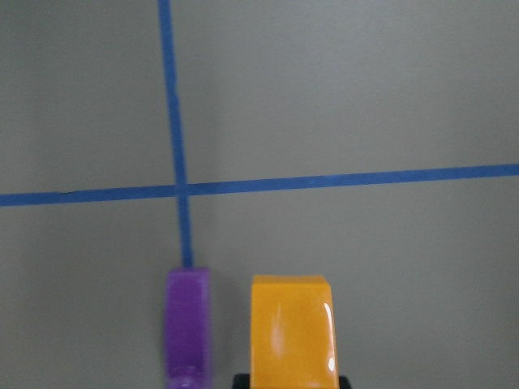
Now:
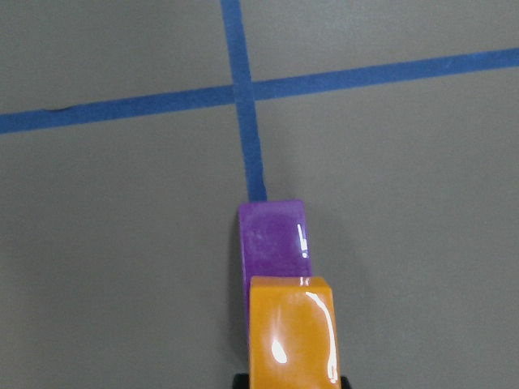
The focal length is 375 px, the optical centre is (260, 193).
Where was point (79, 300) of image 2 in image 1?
[68, 312]
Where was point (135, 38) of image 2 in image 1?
[116, 152]
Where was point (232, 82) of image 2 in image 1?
[174, 183]
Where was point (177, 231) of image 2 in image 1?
[133, 274]
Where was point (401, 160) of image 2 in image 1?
[278, 239]
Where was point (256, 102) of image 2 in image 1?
[189, 197]
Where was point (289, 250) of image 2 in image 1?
[196, 294]
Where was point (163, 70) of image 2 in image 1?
[132, 173]
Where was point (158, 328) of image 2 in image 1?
[116, 334]
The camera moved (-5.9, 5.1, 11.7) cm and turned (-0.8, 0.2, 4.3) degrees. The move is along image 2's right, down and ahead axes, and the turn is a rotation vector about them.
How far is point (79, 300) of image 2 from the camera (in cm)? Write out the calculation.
Match in image 1: (68, 312)
Lens distortion: small
With the camera's turn undone = (68, 312) rotated by (0.8, -0.2, -4.3) degrees = (76, 321)
Shift in y = 321 - 300 = 21 px
Pixels from centre = 321 - 193 = 128 px
Depth = (focal length * move down - pixels from centre * move ahead) / shift = (375 * 5.1 - 128 * 11.7) / 21 = (1912.5 - 1497.6) / 21 = 414.9 / 21 = 19.8 cm
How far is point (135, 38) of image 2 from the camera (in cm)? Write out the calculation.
Match in image 1: (116, 152)
Lens distortion: small
With the camera's turn undone = (116, 152) rotated by (0.8, -0.2, -4.3) degrees = (111, 158)
Shift in y = 158 - 38 = 120 px
Pixels from centre = 158 - 193 = -35 px
Depth = (focal length * move down - pixels from centre * move ahead) / shift = (375 * 5.1 - (-35) * 11.7) / 120 = (1912.5 - (-409.5)) / 120 = 2322 / 120 = 19.4 cm
